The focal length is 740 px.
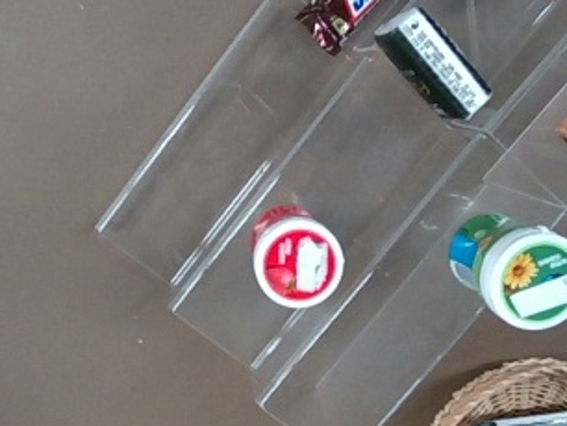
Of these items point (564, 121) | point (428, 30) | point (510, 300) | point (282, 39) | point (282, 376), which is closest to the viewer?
point (510, 300)

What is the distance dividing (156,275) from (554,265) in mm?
335

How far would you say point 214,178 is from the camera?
59.4cm

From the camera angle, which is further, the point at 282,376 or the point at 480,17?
the point at 480,17

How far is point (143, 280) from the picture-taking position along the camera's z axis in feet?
1.978

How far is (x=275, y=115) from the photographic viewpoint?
0.590 metres

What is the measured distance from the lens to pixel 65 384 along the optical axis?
2.007ft

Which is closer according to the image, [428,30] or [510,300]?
[510,300]

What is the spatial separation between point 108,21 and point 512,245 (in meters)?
0.357

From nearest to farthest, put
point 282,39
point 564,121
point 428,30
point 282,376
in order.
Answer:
point 428,30
point 564,121
point 282,376
point 282,39

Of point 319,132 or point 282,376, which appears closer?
point 282,376

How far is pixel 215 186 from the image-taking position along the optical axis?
0.595 m

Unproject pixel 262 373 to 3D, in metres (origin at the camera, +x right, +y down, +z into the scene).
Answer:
(-0.017, 0.131, 0.593)

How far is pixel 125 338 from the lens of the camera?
0.608 meters

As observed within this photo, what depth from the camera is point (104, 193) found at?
0.590 meters

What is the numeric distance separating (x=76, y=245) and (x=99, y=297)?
47mm

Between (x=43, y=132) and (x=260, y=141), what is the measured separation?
6.70 inches

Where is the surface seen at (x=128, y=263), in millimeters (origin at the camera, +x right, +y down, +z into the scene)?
(-127, 42, 599)

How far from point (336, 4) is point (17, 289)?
337 mm

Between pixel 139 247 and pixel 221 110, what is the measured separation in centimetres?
12.9

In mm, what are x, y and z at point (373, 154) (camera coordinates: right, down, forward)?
(72, -47, 602)

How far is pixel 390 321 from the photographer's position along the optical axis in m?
0.562

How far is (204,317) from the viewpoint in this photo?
60.3 cm
